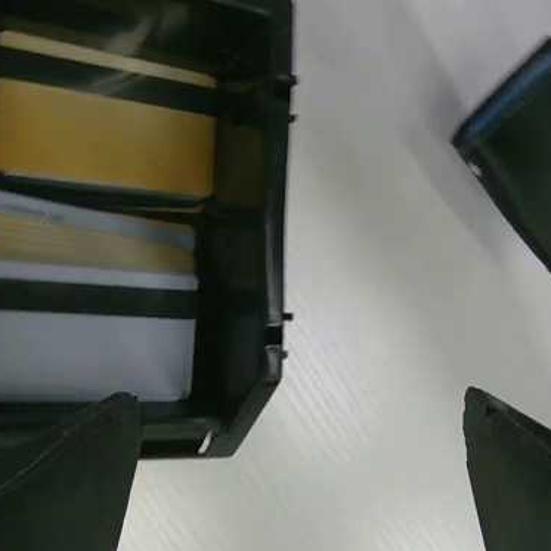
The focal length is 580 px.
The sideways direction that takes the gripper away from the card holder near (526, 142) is left.
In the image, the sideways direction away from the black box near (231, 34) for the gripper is right.
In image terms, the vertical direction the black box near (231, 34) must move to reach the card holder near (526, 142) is down.
